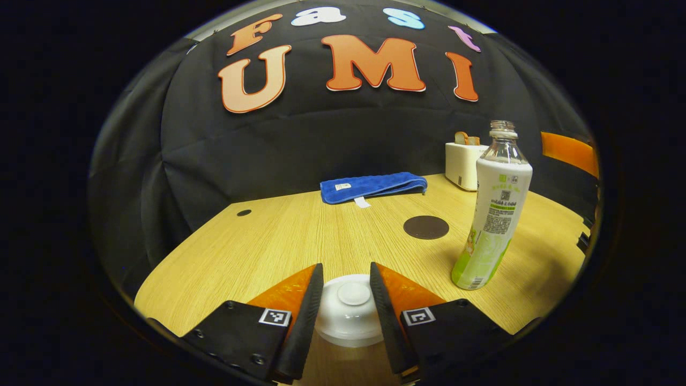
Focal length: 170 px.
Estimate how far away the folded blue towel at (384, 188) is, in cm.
55.2
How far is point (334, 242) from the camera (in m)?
0.326
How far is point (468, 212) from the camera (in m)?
0.335
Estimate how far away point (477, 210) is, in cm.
13.4
